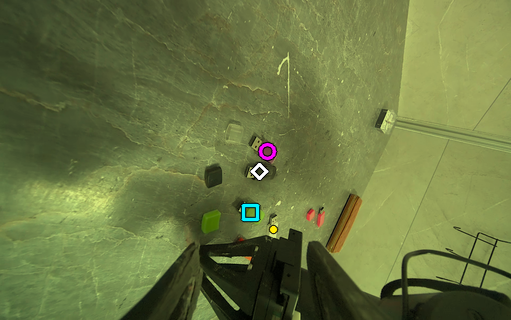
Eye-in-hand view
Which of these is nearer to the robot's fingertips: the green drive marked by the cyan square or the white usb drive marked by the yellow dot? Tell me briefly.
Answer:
The green drive.
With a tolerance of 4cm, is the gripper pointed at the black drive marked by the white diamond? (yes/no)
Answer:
yes
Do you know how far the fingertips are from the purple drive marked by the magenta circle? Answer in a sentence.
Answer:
I'd put it at 12.4cm.
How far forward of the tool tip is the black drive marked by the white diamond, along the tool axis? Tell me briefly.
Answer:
About 11.4cm.
